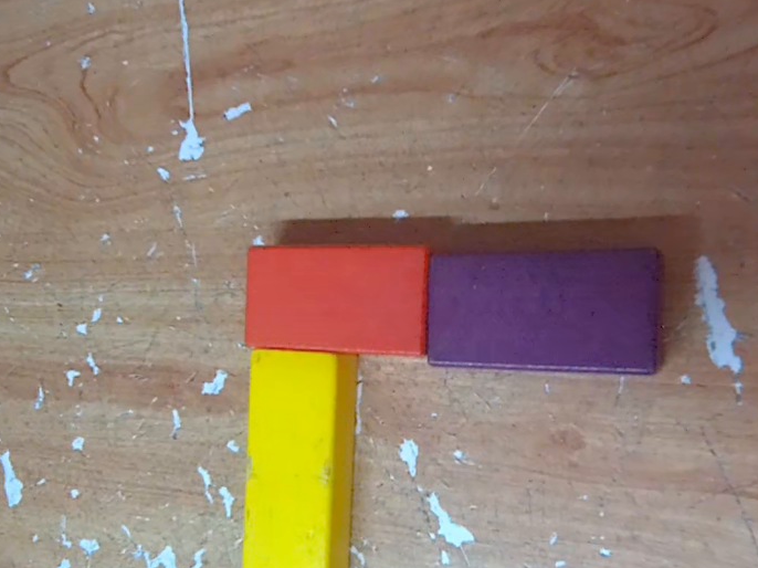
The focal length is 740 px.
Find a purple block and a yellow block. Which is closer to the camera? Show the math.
Purple block: at (518, 311), depth ≈ 19.2 cm
Yellow block: at (297, 500), depth ≈ 21.8 cm
Comparison: 19.2 < 21.8
Answer: purple block
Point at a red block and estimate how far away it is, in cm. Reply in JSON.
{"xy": [335, 297], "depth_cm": 21.4}
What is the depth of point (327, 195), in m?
0.23
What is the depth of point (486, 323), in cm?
19.6
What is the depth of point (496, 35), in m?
0.21
